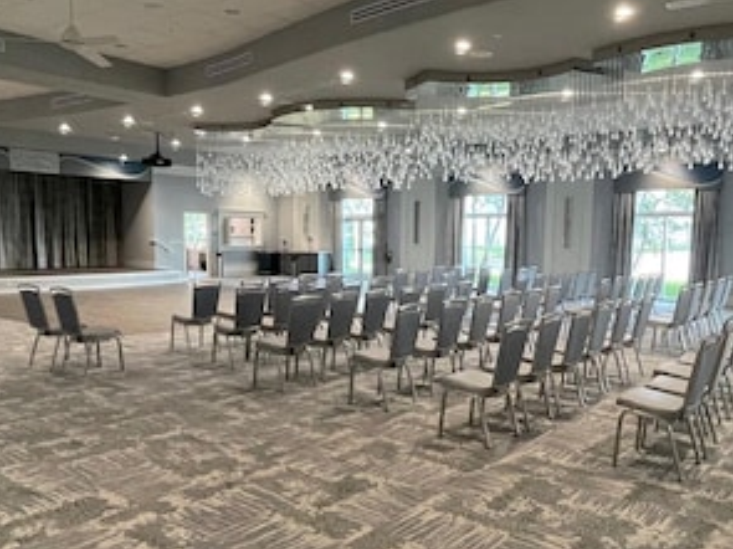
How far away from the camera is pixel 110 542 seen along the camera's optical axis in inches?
139

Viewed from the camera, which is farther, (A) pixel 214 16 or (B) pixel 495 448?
(A) pixel 214 16

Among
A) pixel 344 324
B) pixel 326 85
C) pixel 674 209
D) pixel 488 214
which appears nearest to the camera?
pixel 344 324

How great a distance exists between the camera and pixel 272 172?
670 inches

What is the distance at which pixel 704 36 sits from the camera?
6494mm

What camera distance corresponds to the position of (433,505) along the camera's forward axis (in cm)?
388

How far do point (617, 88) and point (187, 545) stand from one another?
7.73m

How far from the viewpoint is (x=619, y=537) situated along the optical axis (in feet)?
11.3

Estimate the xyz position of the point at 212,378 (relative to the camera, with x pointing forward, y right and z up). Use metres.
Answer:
(7.30, -1.65, -1.17)

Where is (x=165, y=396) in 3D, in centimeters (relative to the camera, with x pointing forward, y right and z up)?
(654, -194, -122)

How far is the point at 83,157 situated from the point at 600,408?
17.4 metres

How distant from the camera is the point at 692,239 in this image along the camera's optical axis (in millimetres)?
13968

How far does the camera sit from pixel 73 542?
354 cm

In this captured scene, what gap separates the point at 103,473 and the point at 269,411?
1.75 m

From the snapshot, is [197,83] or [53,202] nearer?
[197,83]

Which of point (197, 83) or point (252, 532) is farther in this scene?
point (197, 83)

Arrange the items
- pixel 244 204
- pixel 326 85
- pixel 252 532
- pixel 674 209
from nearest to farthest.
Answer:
pixel 252 532 → pixel 326 85 → pixel 674 209 → pixel 244 204

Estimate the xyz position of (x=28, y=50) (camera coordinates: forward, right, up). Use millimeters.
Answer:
(9088, -4314, 2854)

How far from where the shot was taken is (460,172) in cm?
1504

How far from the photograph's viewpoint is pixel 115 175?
1995 centimetres

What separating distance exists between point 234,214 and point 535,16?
1704 centimetres

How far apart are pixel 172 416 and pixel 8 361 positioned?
359cm

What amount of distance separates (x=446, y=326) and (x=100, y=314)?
844 centimetres
